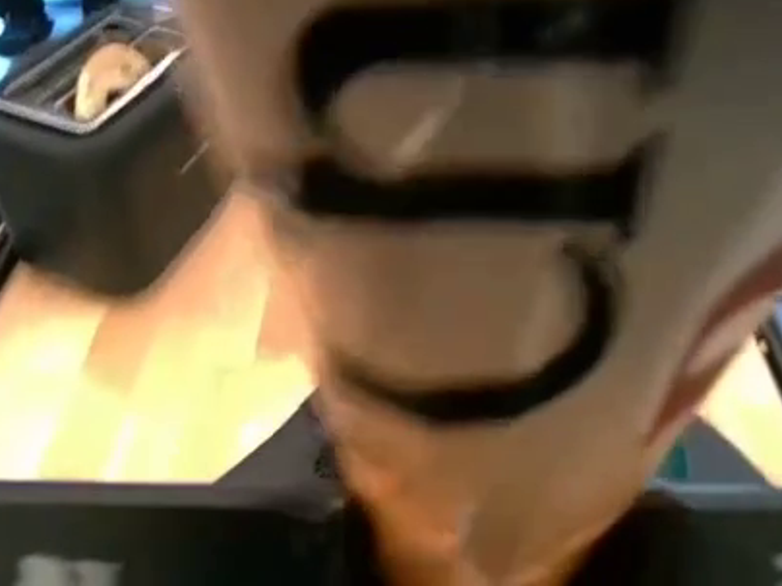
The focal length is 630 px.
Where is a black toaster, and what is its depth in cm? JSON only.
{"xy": [84, 142], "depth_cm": 45.4}
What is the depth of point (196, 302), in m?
0.58
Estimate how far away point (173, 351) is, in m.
0.54
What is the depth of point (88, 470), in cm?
46.1
